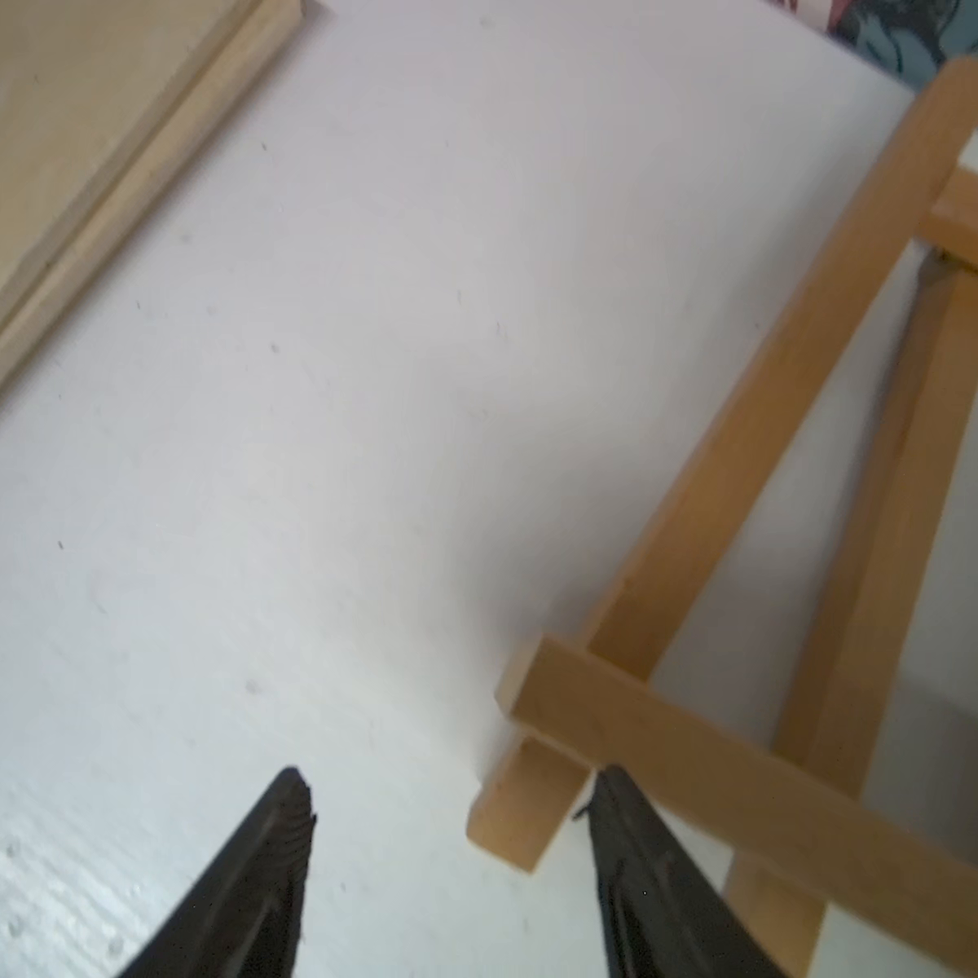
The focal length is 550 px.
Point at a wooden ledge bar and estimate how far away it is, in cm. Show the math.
Pixel: (720, 782)
Endpoints: (798, 883), (845, 797)
Size in the image = √((845 - 798)² + (883 - 797)²) = 98 px
Actual size ≈ 2.0 cm
Depth = focal length × actual size / size in the image = 550 × 2.0 / 98 = 11.2 cm
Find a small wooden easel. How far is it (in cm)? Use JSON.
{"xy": [817, 850], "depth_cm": 11.6}
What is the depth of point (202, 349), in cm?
18.5
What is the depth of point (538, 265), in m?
0.20
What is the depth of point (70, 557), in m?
0.17
